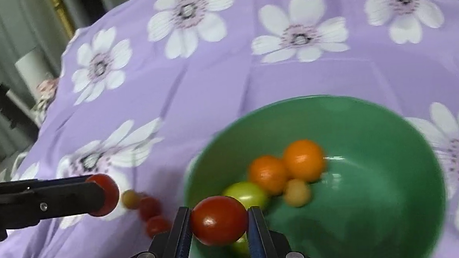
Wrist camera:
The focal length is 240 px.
To set a block down between the red tomato at [219, 219] and the small orange at [303, 156] in the image, which side of the small orange at [303, 156] should it go on, right or left? Answer: Left.
Which way, right or left, would the small orange at [303, 156] travel in the picture if someone kicked it straight away from the red tomato at [219, 219]? Answer: Right.
